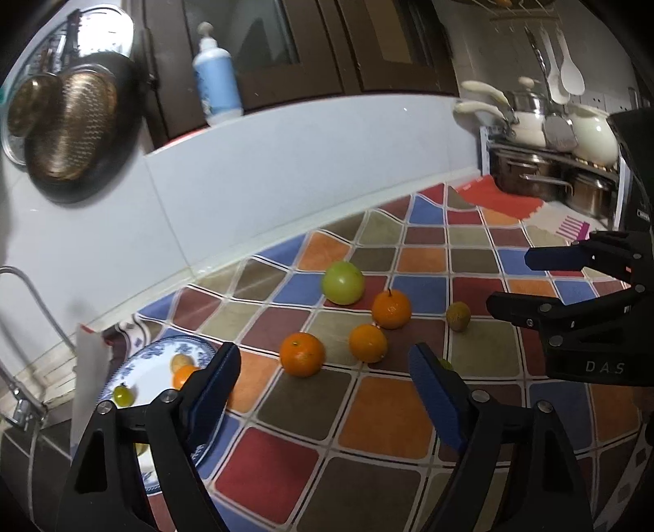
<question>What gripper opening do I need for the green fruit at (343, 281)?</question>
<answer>Just about 4.8 cm.</answer>
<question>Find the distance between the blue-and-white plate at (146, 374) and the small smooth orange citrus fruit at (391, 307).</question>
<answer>31.2 cm or so.</answer>
